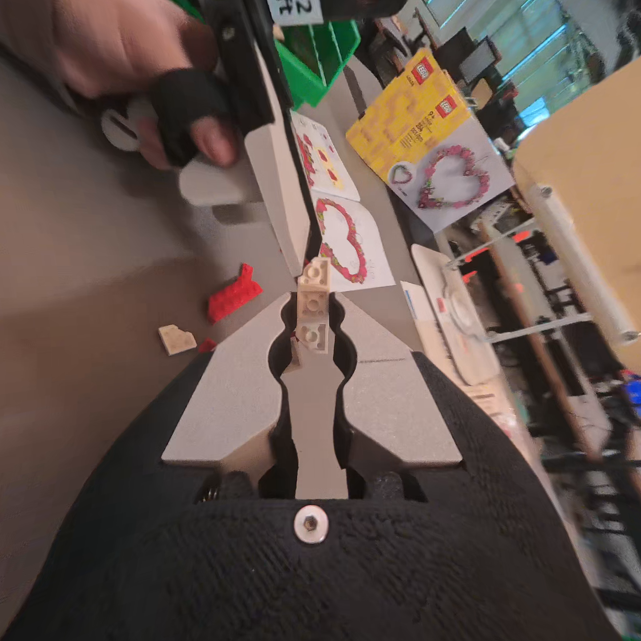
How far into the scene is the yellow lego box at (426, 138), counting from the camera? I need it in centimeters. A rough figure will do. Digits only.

43

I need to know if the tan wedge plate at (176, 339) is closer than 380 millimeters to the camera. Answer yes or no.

Yes.

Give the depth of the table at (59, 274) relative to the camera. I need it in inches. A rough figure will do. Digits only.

6

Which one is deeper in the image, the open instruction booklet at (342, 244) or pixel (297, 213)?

open instruction booklet at (342, 244)

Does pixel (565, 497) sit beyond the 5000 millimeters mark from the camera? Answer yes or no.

No.

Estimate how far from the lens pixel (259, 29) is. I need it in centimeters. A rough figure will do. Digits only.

14

